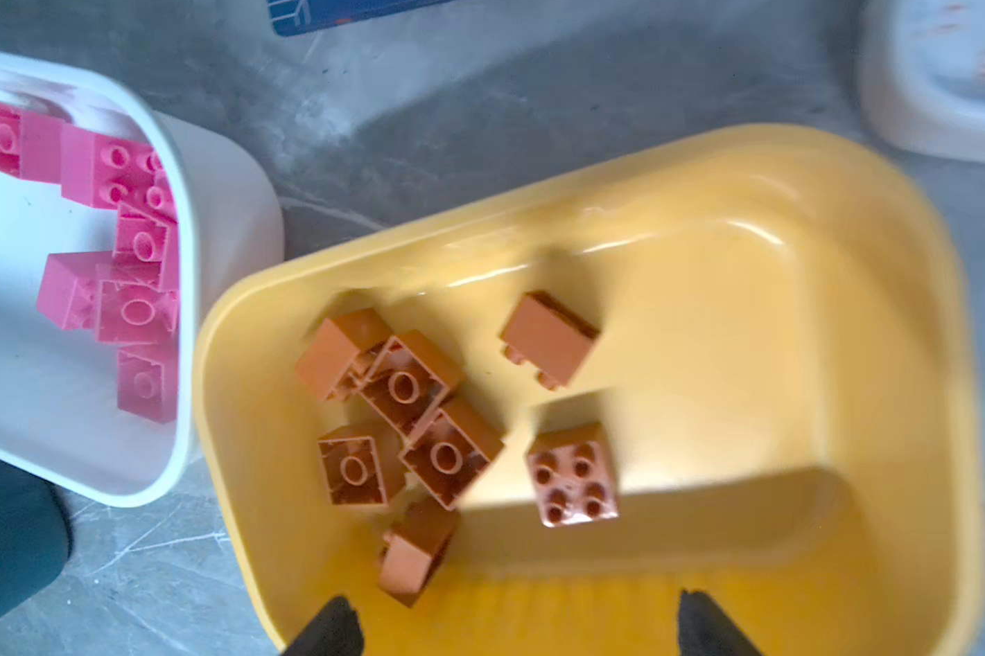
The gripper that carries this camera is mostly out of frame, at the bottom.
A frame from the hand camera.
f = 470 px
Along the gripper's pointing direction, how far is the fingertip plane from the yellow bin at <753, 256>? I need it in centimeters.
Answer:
~11.1 centimeters
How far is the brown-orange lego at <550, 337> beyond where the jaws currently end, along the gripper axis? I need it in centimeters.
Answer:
~9.5 centimeters
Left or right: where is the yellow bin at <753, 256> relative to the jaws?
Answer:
Right
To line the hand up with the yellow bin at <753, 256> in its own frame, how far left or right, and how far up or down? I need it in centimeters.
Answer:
Right 8.9 centimeters / up 4.1 centimeters
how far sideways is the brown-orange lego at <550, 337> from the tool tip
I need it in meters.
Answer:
Right 0.013 meters
